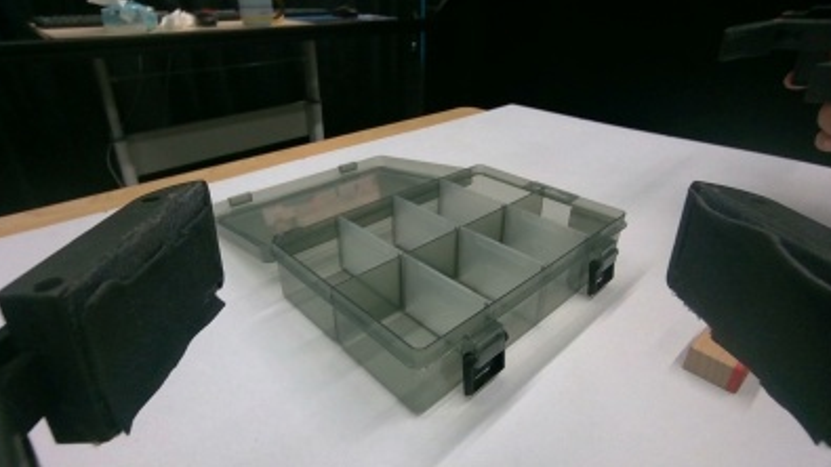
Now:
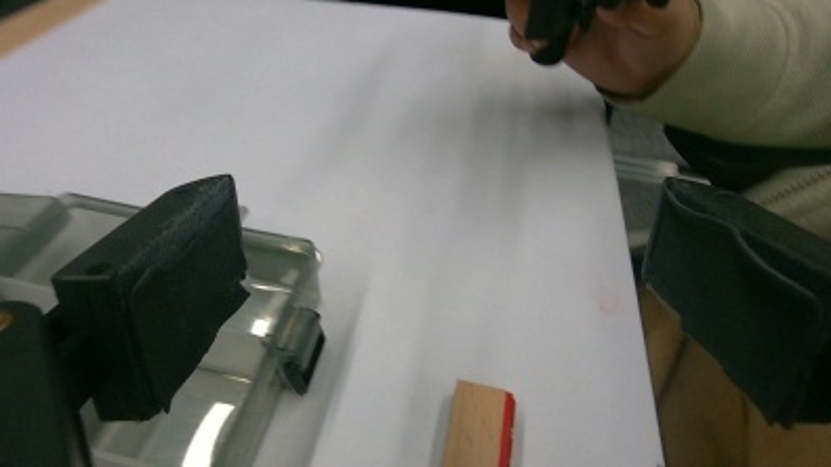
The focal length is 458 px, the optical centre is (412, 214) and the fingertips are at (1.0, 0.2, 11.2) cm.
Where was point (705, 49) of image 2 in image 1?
out of view
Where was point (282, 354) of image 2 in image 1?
[592, 254]
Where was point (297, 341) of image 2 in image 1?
[602, 252]
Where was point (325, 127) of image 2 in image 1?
[626, 188]
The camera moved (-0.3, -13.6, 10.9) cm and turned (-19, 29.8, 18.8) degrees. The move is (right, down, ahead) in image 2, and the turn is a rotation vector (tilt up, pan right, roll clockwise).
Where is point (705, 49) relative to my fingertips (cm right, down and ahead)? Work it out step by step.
Same point in image 1: out of view, so can't triangulate
Depth by eye ≈ 26.8 cm
Right of the camera ≈ 17.3 cm
Down from the camera ≈ -9.8 cm
Offset = (right, down, depth) − fingertips = (17.3, -9.8, 26.8) − (1.0, 0.2, 11.2) = (16.3, -10.0, 15.6) cm
Is that point where the fingertips would close? no
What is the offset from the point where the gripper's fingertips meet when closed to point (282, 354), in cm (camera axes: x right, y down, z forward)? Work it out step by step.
Same point in image 1: (592, 254)
Lens distortion: small
Without the rotation = (592, 254) rotated by (19, -29.8, -18.8) degrees = (326, 81)
Shift in y = 81 − 354 = -273 px
Pixels from centre = 81 − 214 = -133 px
Depth = (focal length × move down − pixels from centre × move ahead) / shift = (458 × (-13.6) − (-133) × 10.9) / (-273) = (-6228.8 − (-1449.7)) / (-273) = -4779.1 / (-273) = 17.5 cm
Right of the camera = (x − centre x) × depth / focal length = (282 − 412) × 17.5 / 458 = -5.0 cm
Down from the camera = (y − centre y) × depth / focal length = (354 − 214) × 17.5 / 458 = 5.3 cm
Offset = (right, down, depth) − fingertips = (-5.0, 5.3, 17.5) − (1.0, 0.2, 11.2) = (-6.0, 5.1, 6.3) cm
Is that point where the fingertips would close? no
